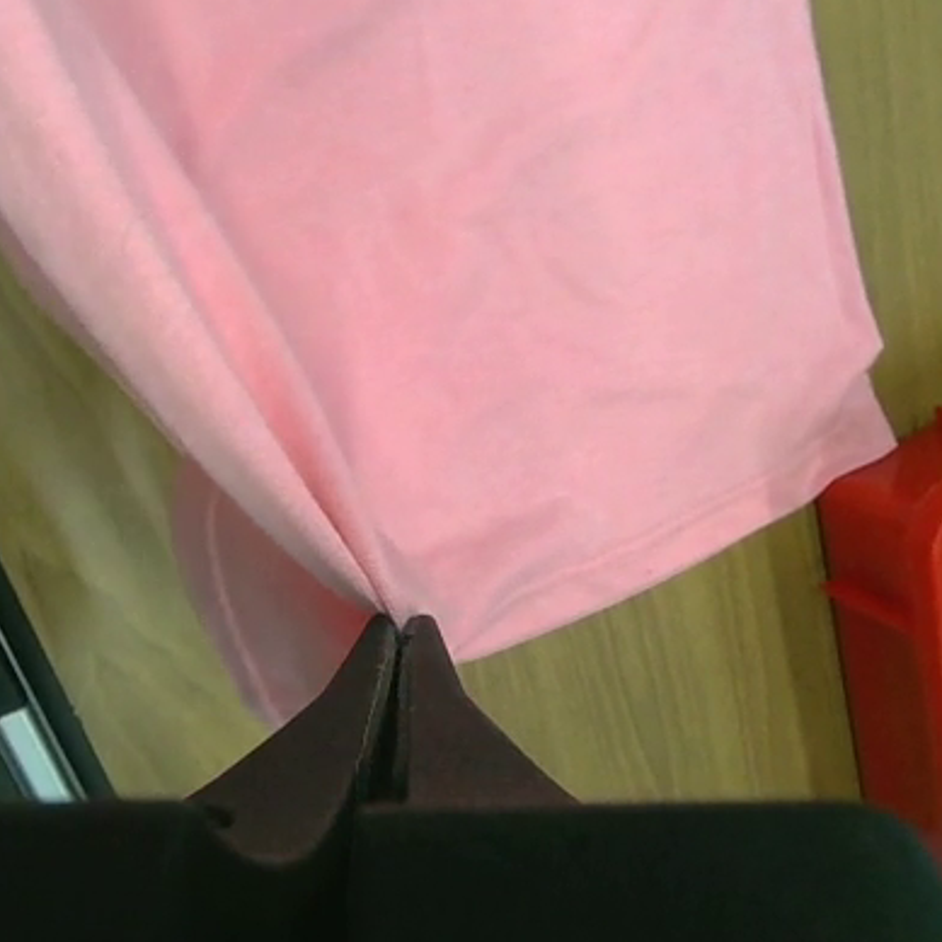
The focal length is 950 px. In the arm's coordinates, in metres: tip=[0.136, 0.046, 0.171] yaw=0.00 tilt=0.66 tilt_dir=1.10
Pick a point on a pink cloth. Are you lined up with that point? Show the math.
Pink cloth: pixel (446, 223)
Going straight down, the gripper lands at: (377, 603)
Offset right in the image ~ 0.067 m
Offset up in the image ~ 0.061 m
Image right, in the arm's axes = (cos(yaw), sin(yaw)) = (cos(0.00), sin(0.00)) = (1.000, 0.000)
Image up, in the arm's axes = (-sin(yaw), cos(yaw)) = (0.000, 1.000)
Move = offset right * image right + offset up * image up = 0.067 * (1.000, 0.000) + 0.061 * (0.000, 1.000) = (0.067, 0.061) m
Target = tip + move = (0.136, 0.046) + (0.067, 0.061) = (0.203, 0.107) m
Distance to move = sqrt(0.067**2 + 0.061**2) = 0.091 m
Lined up (within 0.02 m)? 0.091 >= 0.02, so no
